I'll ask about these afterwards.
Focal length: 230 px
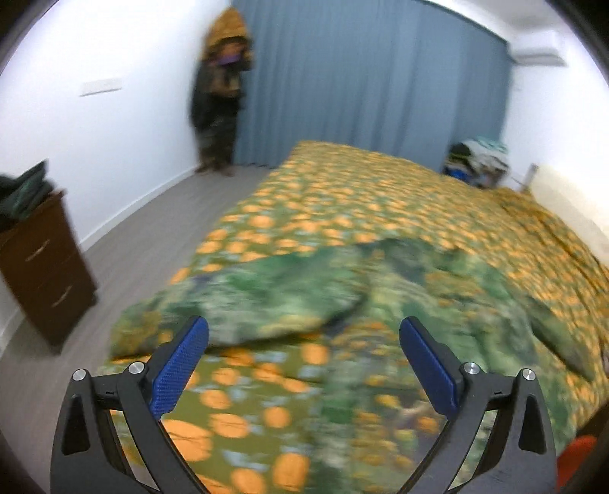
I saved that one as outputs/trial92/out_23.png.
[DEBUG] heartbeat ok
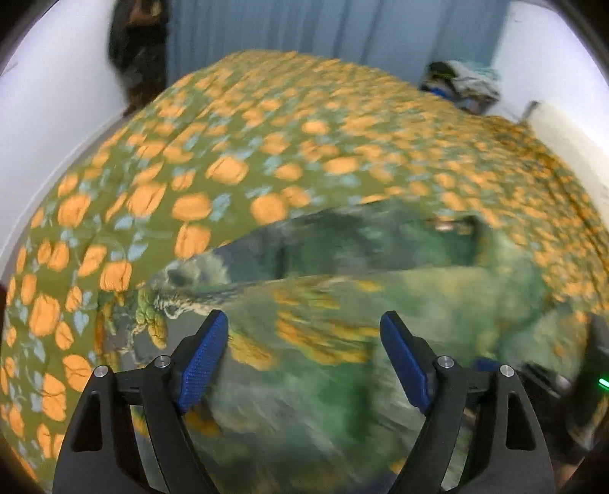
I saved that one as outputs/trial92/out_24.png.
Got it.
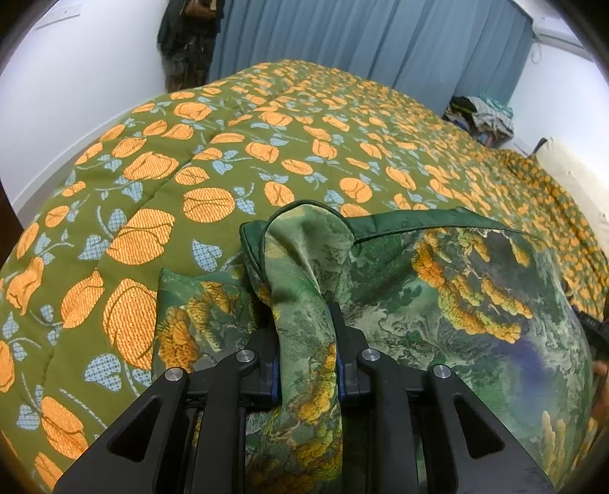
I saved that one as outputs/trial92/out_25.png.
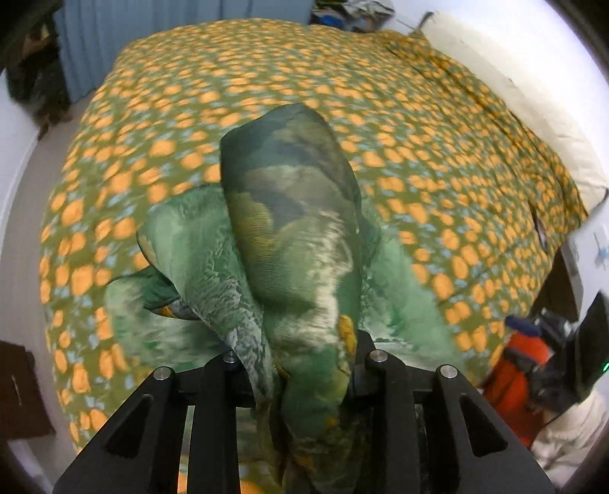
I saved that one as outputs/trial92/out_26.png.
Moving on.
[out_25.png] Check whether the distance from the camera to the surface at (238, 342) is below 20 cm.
yes

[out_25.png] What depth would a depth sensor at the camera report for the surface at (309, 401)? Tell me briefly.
Approximately 7 cm.

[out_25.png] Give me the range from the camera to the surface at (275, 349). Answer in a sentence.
The camera is 8 cm from the surface at (275, 349).

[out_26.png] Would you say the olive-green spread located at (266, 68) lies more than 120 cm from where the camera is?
no

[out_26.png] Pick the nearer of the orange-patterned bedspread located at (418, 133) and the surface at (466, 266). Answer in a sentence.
That's the surface at (466, 266).

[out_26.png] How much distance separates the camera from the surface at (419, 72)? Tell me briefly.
85 cm or so.

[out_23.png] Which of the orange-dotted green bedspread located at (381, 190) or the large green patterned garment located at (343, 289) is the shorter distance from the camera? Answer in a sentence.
It looks like the large green patterned garment is nearer.

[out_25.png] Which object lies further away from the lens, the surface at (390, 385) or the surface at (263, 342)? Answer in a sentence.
The surface at (263, 342) is further.

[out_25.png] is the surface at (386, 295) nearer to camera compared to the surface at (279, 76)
yes

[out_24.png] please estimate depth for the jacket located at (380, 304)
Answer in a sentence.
I'd estimate 14 cm.

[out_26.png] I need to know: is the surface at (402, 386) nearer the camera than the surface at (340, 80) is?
yes

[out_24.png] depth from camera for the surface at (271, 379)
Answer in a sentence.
It's roughly 12 cm from the lens.

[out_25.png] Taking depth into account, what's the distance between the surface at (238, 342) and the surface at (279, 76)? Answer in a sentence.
It comes to 66 cm.

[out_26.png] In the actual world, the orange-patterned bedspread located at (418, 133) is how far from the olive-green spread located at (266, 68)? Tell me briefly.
49 cm

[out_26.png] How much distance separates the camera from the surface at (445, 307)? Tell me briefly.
Around 33 cm.

